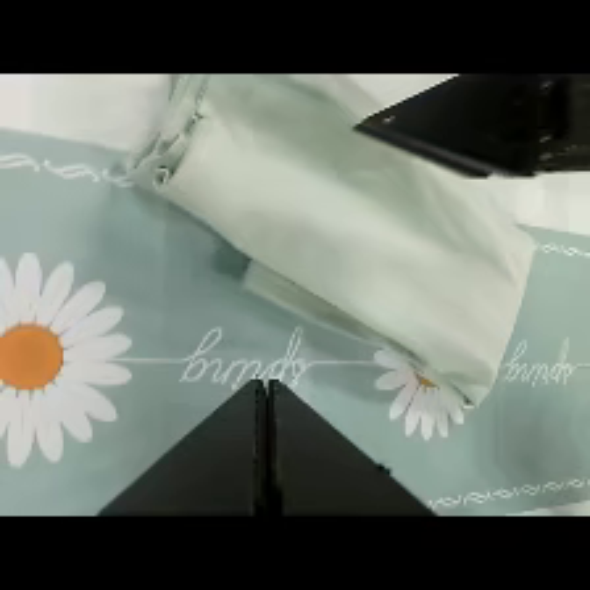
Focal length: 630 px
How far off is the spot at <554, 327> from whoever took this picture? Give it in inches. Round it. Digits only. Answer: 24
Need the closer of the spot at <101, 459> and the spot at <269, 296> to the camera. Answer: spot at <101, 459>
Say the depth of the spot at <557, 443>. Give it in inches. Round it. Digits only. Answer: 24
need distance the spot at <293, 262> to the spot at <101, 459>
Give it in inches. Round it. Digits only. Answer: 8
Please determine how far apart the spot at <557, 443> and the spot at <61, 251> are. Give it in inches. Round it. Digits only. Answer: 20
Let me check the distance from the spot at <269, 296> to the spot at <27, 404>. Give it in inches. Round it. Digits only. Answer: 7
